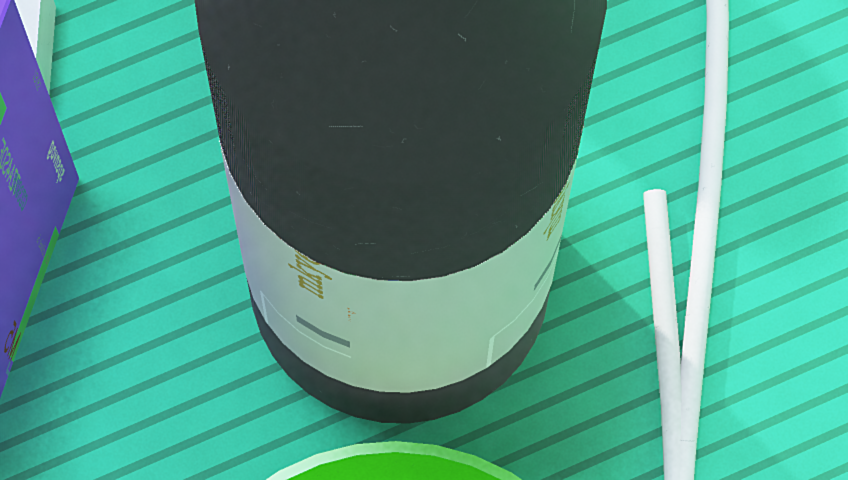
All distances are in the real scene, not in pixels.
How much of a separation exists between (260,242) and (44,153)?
10.9cm

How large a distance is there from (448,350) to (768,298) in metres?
0.129

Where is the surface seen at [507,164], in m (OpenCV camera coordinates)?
(0.018, -0.016, 0.589)

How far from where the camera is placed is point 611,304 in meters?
0.814

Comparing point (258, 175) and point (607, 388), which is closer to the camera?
point (258, 175)

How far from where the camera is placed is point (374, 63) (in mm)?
557

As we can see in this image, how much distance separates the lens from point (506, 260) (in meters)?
0.667

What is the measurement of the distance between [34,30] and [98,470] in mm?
128

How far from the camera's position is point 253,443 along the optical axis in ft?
2.630

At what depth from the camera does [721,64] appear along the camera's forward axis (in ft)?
2.717

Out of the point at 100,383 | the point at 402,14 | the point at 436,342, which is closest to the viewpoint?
the point at 402,14

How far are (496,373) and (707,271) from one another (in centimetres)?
7.3

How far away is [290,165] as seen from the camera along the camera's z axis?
59.2cm

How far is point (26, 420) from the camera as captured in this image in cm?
80.3

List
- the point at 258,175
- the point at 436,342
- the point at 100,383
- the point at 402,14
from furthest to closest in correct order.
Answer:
the point at 100,383, the point at 436,342, the point at 258,175, the point at 402,14

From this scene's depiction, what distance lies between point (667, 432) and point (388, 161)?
24.5cm

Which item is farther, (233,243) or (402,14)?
(233,243)

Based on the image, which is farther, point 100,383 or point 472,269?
point 100,383

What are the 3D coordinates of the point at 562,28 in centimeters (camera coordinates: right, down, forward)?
(2.9, -4.4, 57.5)

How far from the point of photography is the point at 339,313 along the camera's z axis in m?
0.694

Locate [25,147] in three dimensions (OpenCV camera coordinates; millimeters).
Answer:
(-106, -25, 741)

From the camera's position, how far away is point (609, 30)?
83.8 cm

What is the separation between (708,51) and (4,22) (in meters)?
0.240
